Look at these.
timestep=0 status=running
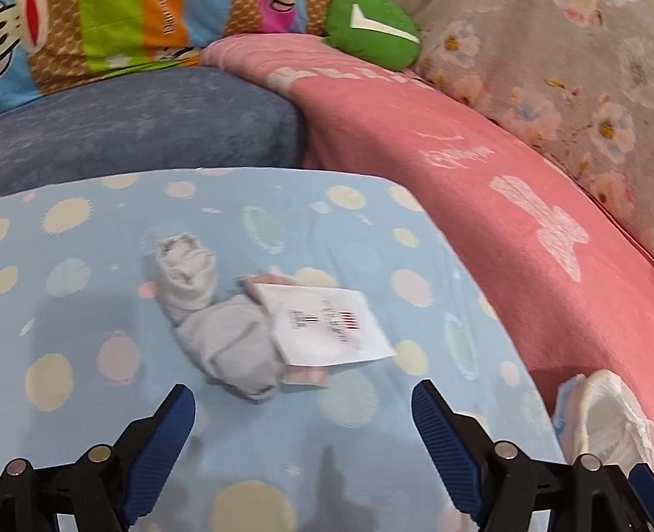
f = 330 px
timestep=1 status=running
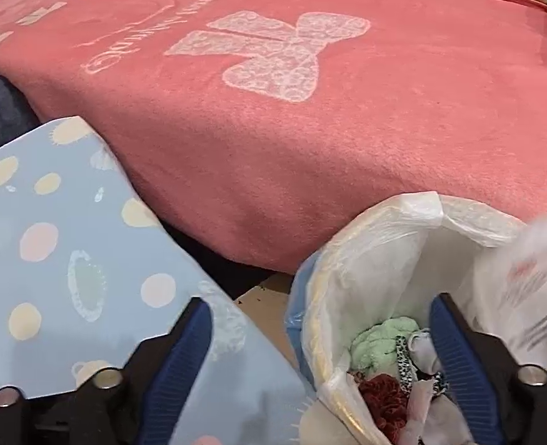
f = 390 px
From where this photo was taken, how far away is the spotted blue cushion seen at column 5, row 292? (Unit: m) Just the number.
0.280
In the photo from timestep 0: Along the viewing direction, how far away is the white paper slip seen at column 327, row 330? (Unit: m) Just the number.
0.229
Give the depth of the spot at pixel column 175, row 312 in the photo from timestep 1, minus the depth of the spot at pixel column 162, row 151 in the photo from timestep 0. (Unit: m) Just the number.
-0.186
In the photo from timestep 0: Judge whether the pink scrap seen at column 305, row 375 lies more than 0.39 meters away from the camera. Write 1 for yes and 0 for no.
0
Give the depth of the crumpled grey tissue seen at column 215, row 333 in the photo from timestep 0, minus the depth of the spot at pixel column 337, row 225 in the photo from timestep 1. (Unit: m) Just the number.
-0.218
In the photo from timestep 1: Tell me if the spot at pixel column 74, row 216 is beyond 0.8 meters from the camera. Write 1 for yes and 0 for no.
0
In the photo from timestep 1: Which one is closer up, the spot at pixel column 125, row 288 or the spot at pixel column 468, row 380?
spot at pixel column 468, row 380
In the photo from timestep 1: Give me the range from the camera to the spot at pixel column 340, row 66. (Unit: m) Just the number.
0.431
